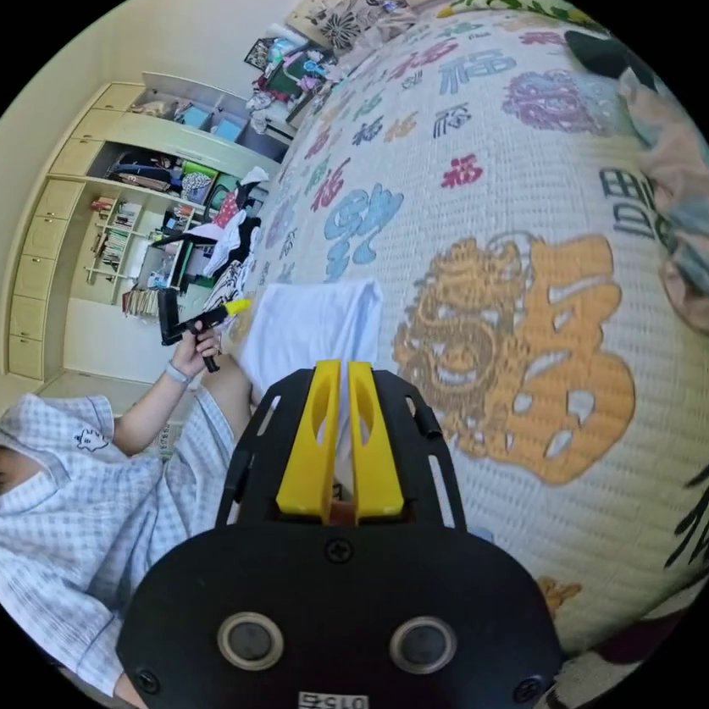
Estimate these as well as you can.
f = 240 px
whether the spot at (403, 157) is farther from the viewer than the spot at (454, 345) Answer: Yep.
Estimate depth: the spot at (511, 392). Answer in centimetres. Answer: ~11.4 cm.
How far from the spot at (454, 345) is the spot at (403, 157)? Answer in centimetres. Answer: ~22.6 cm.
Compute the depth of the spot at (516, 452) in camera coordinates. Answer in centimetres. Answer: ~10.4 cm.
